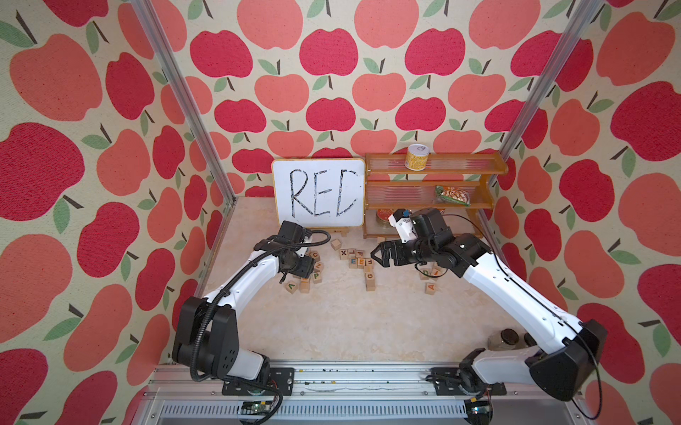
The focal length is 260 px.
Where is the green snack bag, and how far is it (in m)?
(454, 194), 0.955 m
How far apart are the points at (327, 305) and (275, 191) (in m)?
0.466
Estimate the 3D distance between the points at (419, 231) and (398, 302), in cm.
41.3
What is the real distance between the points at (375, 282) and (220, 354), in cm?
61.9
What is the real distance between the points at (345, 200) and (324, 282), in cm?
32.3
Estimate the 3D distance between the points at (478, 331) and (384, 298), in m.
0.319
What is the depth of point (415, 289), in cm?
94.0
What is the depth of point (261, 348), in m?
0.813
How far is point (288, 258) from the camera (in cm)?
65.3
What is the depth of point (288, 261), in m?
0.659
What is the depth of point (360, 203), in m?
1.014
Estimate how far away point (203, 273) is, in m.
1.033
